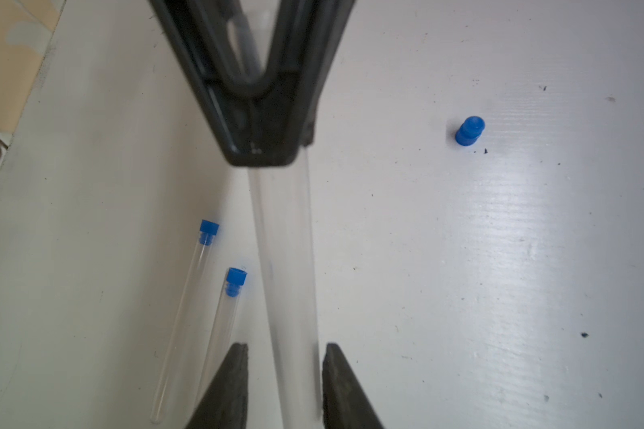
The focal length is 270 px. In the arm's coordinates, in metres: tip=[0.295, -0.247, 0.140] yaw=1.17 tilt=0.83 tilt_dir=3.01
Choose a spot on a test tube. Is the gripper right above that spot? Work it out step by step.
Test tube: at (209, 228)
Going straight down, the gripper lands at: (330, 327)
Gap right in the image ≈ -0.104 m
Gap up in the image ≈ 0.078 m
Image right, in the arm's axes = (cos(yaw), sin(yaw)) = (cos(1.17), sin(1.17)) = (0.390, 0.921)
Image up, in the arm's axes = (-sin(yaw), cos(yaw)) = (-0.921, 0.390)
Move = gap right × image right + gap up × image up = -0.104 × (0.390, 0.921) + 0.078 × (-0.921, 0.390) = (-0.112, -0.065) m
Goal = tip + move = (0.295, -0.247) + (-0.112, -0.065) = (0.183, -0.312) m
Length of the move = √((-0.112)² + (-0.065)²) = 0.129 m
Lined up (within 0.02 m)? 0.129 ≥ 0.02, so no
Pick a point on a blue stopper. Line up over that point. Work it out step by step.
Blue stopper: at (472, 127)
Going straight down, the gripper lands at: (330, 327)
Gap right in the image ≈ 0.118 m
Gap up in the image ≈ 0.135 m
Image right, in the arm's axes = (cos(yaw), sin(yaw)) = (cos(1.17), sin(1.17)) = (0.390, 0.921)
Image up, in the arm's axes = (-sin(yaw), cos(yaw)) = (-0.921, 0.390)
Move = gap right × image right + gap up × image up = 0.118 × (0.390, 0.921) + 0.135 × (-0.921, 0.390) = (-0.078, 0.161) m
Goal = tip + move = (0.295, -0.247) + (-0.078, 0.161) = (0.217, -0.086) m
Length of the move = √((-0.078)² + 0.161²) = 0.179 m
Lined up before moving (within 0.02 m)? 0.179 ≥ 0.02, so no
